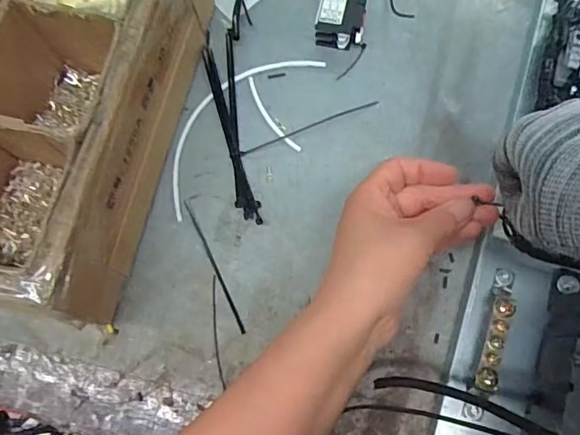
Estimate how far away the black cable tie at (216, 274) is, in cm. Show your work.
Endpoints: (185, 200), (244, 334)
True size: about 11.1 cm
Size in pixels = sqrt((244 - 185)^2 + (334 - 200)^2) = 146 px
Focal length: about 480 px
Distance from the camera = focal length * true size / size in pixels = 480 * 11.1 / 146 = 36.5 cm
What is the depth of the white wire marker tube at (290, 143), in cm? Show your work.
Endpoints: (325, 62), (178, 221)
True size: about 17.7 cm
Size in pixels = sqrt((325 - 178)^2 + (221 - 62)^2) = 217 px
Distance from the camera = focal length * true size / size in pixels = 480 * 17.7 / 217 = 39.2 cm
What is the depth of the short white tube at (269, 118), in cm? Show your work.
Endpoints: (247, 78), (297, 152)
True size: about 7.2 cm
Size in pixels = sqrt((297 - 247)^2 + (152 - 78)^2) = 89 px
Distance from the camera = focal length * true size / size in pixels = 480 * 7.2 / 89 = 38.8 cm
